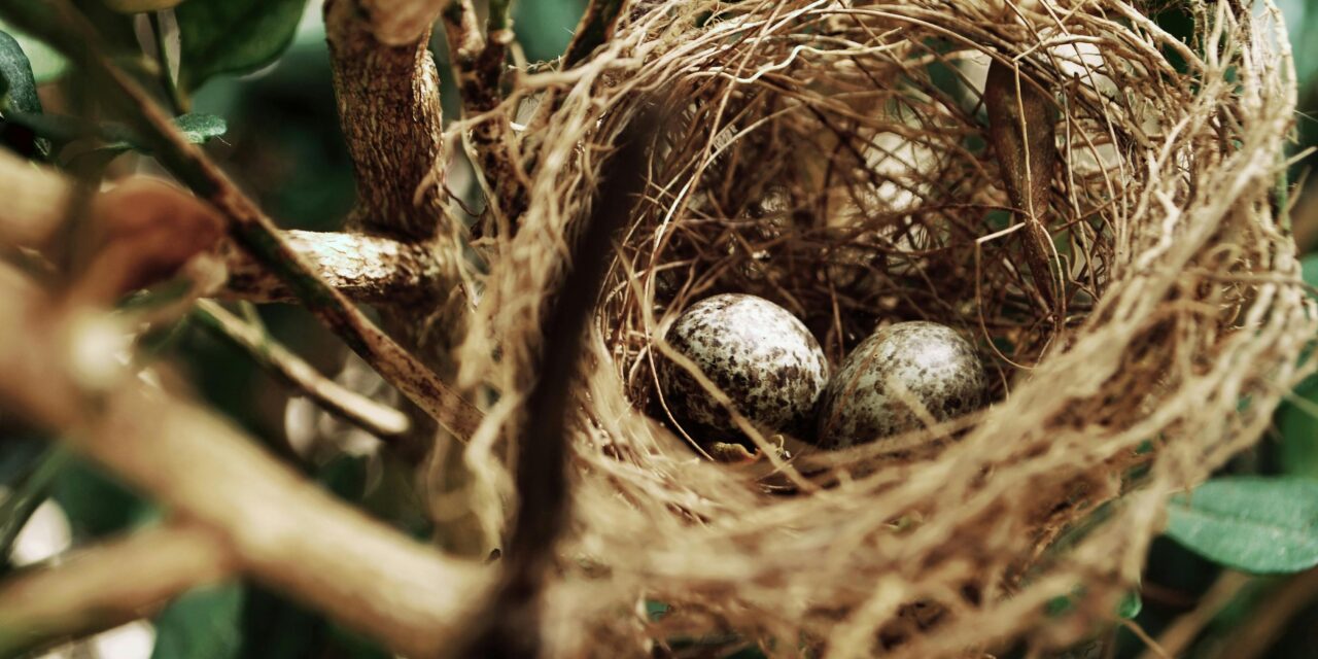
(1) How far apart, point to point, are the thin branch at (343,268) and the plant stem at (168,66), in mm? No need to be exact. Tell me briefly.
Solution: Looks like 44 millimetres.
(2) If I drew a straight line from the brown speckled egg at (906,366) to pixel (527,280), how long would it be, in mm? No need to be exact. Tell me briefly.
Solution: roughly 52 millimetres
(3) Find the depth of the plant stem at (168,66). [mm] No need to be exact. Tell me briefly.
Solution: Somewhere near 140 millimetres.
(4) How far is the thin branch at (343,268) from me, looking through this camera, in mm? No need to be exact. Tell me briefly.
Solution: 119 millimetres, roughly.
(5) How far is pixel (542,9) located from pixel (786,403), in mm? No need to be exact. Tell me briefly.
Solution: 72 millimetres or so.
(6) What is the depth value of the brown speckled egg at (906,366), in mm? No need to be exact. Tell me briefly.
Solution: Somewhere near 136 millimetres.
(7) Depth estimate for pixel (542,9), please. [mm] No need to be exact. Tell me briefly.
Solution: 168 millimetres.
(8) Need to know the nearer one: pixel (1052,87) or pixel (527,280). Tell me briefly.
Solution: Pixel (527,280) is nearer the lens.
